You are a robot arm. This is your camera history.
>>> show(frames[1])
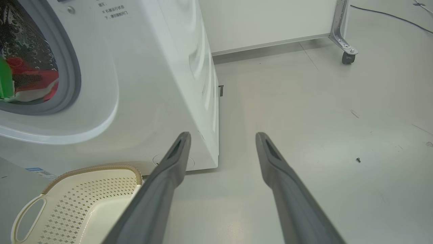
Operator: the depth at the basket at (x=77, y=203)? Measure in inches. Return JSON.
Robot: {"answer_in": 16.2}
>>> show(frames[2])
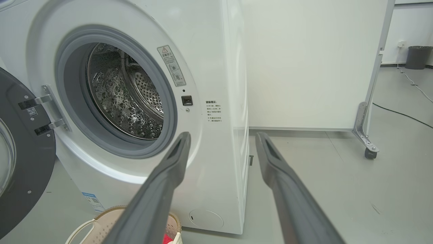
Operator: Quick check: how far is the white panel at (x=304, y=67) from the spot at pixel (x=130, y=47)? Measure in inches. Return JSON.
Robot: {"answer_in": 26.8}
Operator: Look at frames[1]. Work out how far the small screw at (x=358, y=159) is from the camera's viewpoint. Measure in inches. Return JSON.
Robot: {"answer_in": 15.4}
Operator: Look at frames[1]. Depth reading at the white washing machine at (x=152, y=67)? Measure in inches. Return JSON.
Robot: {"answer_in": 8.3}
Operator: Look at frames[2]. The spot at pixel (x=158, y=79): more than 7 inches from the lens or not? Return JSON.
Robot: {"answer": true}
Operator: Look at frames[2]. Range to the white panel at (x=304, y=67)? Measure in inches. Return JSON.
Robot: {"answer_in": 27.8}
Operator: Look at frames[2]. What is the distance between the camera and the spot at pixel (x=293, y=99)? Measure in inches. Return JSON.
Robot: {"answer_in": 31.1}
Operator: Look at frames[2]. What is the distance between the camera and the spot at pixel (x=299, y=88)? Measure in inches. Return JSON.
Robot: {"answer_in": 29.8}
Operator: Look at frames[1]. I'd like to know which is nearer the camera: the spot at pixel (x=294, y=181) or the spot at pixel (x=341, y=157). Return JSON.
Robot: {"answer": "spot at pixel (x=294, y=181)"}
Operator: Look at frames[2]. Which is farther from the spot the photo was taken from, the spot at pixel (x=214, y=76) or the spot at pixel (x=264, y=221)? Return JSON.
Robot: {"answer": "spot at pixel (x=264, y=221)"}
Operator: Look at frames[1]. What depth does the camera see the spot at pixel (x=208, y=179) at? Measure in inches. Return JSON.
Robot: {"answer_in": 17.1}
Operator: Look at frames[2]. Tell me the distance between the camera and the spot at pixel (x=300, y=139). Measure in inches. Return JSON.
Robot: {"answer_in": 35.3}
